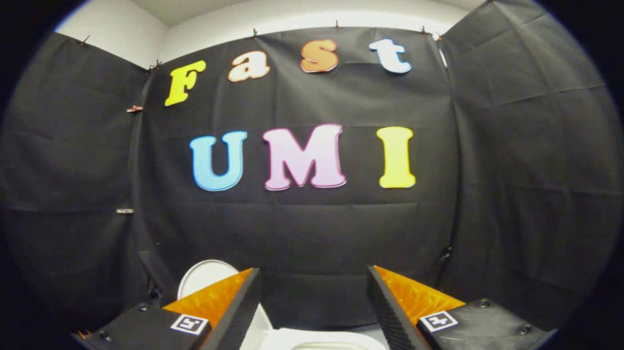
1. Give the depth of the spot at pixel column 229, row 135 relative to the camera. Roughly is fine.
101 cm.
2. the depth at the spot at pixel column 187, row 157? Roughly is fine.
103 cm.
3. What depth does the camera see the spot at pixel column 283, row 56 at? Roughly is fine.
101 cm.
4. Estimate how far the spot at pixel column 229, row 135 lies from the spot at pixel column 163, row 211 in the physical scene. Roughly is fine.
67 cm.
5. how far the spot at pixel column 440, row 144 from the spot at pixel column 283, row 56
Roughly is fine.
98 cm.
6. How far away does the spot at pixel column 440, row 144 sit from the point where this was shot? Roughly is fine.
89 cm.
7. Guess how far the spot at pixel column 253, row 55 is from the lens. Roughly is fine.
103 cm.
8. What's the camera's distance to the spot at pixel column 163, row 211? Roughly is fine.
104 cm.
